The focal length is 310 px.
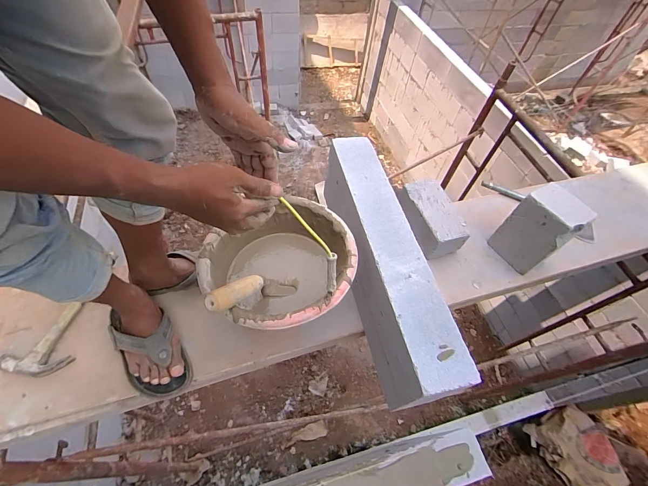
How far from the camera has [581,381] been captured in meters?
1.72

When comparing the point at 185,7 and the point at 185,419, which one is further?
the point at 185,419

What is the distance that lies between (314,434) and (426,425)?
2.330 feet

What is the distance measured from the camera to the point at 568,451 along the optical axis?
177.9cm

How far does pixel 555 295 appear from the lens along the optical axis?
2.05 metres

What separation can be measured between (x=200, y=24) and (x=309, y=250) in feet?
1.46

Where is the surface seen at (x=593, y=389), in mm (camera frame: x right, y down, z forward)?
(1396, 756, 1626)

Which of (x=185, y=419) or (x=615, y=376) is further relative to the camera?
(x=185, y=419)

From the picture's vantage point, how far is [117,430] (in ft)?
5.82

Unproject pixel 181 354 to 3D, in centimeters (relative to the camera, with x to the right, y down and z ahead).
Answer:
(-28.1, 21.9, 61.7)

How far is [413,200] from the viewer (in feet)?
2.71

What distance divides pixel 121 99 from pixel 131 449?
33.49 inches

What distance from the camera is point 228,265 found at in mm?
627

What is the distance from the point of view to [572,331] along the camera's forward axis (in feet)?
6.35

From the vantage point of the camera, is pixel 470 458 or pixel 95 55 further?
pixel 470 458

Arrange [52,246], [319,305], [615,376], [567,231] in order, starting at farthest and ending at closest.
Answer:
[615,376] > [567,231] > [319,305] > [52,246]

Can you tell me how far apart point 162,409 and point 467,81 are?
10.184 feet

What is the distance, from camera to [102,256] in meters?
0.51

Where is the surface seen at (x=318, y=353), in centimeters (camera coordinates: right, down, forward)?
(-3.5, 76.3, 216.1)

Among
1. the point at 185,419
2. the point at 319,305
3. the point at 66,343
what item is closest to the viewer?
the point at 319,305

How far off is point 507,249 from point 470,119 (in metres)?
1.97

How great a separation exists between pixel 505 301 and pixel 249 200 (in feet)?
8.29

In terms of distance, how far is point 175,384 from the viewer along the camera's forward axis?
1.946ft
